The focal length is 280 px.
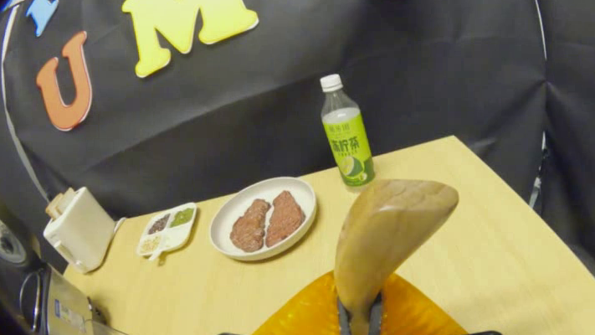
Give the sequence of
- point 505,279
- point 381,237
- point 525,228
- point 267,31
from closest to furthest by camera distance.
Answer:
point 381,237 → point 505,279 → point 525,228 → point 267,31

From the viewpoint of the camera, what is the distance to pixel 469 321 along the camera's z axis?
17.8 cm

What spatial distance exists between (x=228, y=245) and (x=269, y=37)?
0.496m

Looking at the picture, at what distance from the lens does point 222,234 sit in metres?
0.455

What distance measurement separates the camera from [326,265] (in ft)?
1.092

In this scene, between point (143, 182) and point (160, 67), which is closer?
point (160, 67)

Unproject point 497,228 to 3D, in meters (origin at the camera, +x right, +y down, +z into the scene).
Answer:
(0.243, 0.089, 0.257)

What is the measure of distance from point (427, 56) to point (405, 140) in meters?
0.249

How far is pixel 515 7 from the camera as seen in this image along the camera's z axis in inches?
15.85

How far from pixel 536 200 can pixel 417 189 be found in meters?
0.998

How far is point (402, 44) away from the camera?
0.526m

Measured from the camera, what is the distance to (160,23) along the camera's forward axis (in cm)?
53.5

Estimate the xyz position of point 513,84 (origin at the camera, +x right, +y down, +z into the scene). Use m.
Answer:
(0.567, -0.263, 0.514)

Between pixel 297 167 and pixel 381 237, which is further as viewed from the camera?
pixel 297 167

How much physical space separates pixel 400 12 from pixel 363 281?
0.637 metres

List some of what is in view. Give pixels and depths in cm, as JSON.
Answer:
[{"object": "pale wooden spoon", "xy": [387, 239], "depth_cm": 8.2}]

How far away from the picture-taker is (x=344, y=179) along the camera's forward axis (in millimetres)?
448

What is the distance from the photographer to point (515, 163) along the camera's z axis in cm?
62.4
